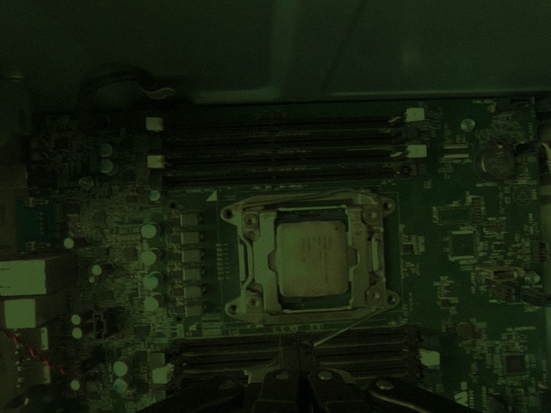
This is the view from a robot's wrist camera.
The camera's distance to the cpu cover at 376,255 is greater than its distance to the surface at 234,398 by 9.6 centimetres.
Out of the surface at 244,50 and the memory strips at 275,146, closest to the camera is the surface at 244,50.
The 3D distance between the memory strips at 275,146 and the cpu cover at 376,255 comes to 8.5 centimetres.
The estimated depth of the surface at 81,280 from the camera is 19.7 centimetres.
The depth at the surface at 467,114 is 20.6 centimetres.
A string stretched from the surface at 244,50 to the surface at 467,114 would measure 14.4 centimetres.
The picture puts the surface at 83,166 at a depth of 19.7 centimetres.
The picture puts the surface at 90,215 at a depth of 19.7 centimetres.
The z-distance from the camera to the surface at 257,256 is 19.4 centimetres.
